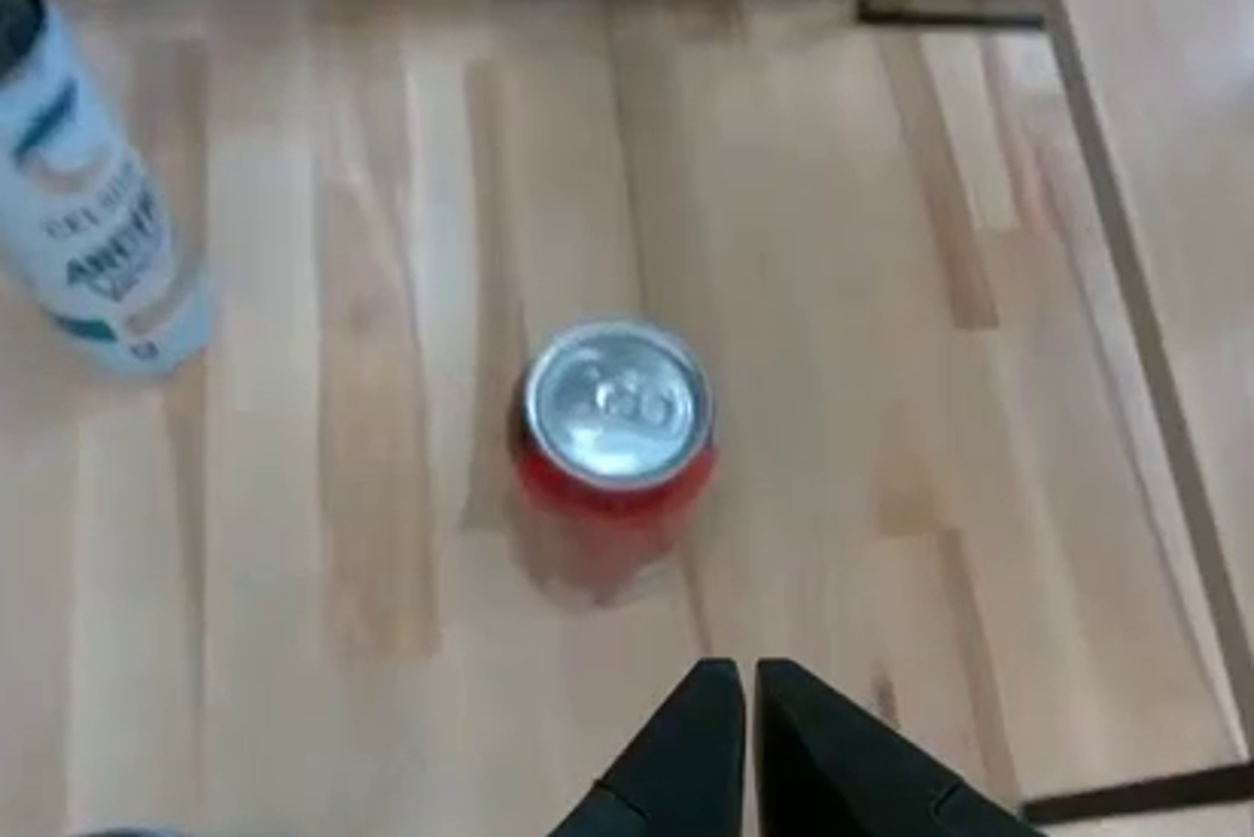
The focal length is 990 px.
Prompt: Looking at the red canned beverage at column 610, row 409, how wide is it (inches)? A rough figure will do.
Response: 2 inches

